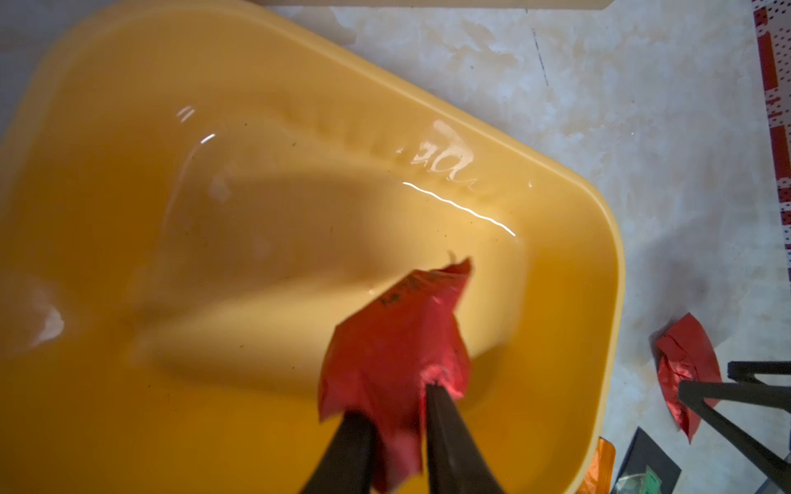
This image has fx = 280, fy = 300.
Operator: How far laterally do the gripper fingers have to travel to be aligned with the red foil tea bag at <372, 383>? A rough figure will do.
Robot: 7 mm left, more or less.
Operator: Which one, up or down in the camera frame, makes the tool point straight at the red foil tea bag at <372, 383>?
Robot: The gripper should go up.
